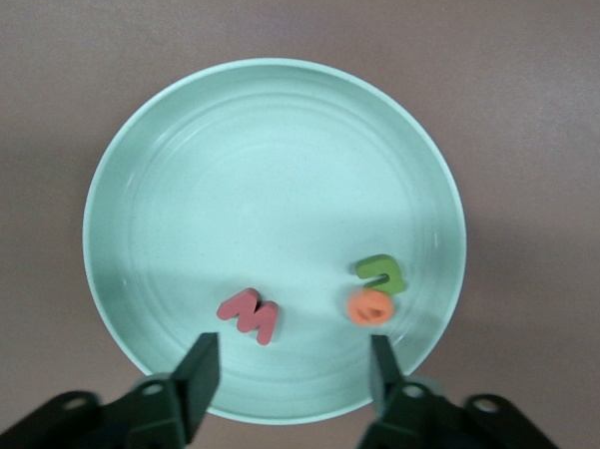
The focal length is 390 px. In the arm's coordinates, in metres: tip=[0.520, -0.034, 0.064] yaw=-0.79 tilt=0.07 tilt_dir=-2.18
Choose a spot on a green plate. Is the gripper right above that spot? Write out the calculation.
Green plate: at (265, 174)
Spot straight below the gripper: (301, 296)
Error right in the image ≈ -0.018 m
Error up in the image ≈ 0.071 m
Image right, in the arm's axes = (cos(yaw), sin(yaw)) = (cos(-0.79), sin(-0.79)) = (0.704, -0.710)
Image up, in the arm's axes = (-sin(yaw), cos(yaw)) = (0.710, 0.704)
Move = error right × image right + error up × image up = -0.018 × (0.704, -0.710) + 0.071 × (0.710, 0.704) = (0.038, 0.063) m
Target = tip + move = (0.520, -0.034) + (0.038, 0.063) = (0.558, 0.029) m
Distance to move = √(0.038² + 0.063²) = 0.074 m
Lined up (within 0.02 m)? 0.074 ≥ 0.02, so no
